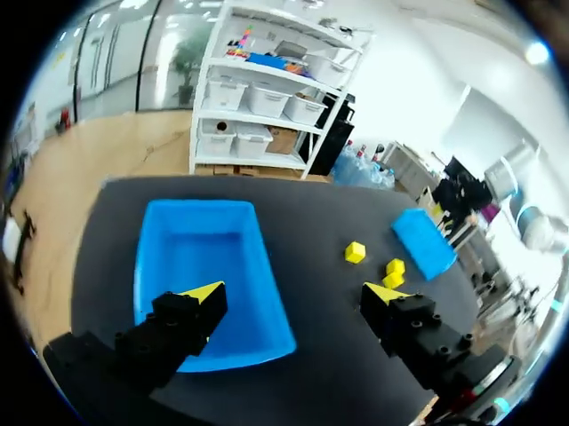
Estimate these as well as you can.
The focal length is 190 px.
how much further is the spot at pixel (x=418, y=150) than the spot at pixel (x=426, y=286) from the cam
2.29 metres
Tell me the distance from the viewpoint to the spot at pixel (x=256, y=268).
0.25 metres
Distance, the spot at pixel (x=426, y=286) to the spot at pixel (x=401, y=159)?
2.89 metres
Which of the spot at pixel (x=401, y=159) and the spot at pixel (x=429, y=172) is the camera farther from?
the spot at pixel (x=401, y=159)
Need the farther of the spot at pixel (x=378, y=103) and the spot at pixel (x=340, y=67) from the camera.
the spot at pixel (x=378, y=103)
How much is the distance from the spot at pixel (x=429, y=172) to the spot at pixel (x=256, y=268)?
2.57 metres
